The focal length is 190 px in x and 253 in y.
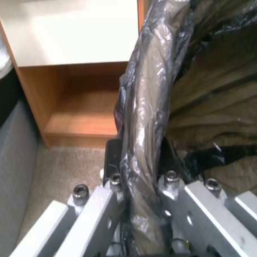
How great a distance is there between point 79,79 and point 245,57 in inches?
31.06

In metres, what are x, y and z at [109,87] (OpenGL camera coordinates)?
(-0.085, 0.134, -0.837)

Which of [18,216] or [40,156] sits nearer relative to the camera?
[18,216]

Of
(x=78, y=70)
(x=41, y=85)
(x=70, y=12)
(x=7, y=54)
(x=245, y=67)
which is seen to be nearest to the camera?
(x=245, y=67)

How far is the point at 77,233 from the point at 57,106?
75.8 cm

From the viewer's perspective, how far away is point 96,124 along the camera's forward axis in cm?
71.1

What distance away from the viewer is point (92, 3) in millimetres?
419

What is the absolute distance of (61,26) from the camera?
457mm

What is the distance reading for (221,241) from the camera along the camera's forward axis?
2.87 inches

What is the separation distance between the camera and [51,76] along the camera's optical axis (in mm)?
724

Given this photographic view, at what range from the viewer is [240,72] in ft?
0.632

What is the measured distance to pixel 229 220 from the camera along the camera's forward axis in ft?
0.251

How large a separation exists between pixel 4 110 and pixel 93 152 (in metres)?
0.307

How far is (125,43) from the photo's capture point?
1.518ft

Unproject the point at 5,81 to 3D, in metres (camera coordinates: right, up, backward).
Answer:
(-0.355, 0.101, -0.529)

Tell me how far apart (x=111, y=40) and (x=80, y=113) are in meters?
0.345

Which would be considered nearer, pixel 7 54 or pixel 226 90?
pixel 226 90

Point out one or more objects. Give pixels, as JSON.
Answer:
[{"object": "bag-covered wall", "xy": [142, 141]}]
